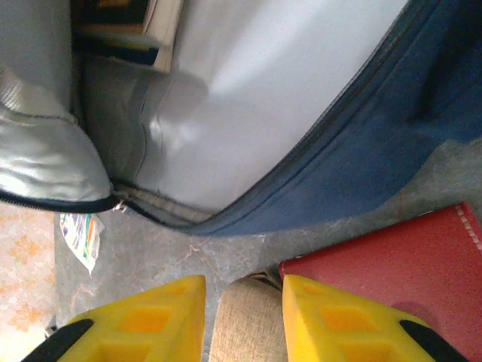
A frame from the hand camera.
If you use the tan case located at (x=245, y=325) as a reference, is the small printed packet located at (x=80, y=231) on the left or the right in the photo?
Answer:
left
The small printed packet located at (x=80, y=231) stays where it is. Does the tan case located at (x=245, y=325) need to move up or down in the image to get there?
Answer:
up
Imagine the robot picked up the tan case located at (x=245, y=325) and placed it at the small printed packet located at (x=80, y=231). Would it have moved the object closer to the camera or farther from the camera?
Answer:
farther
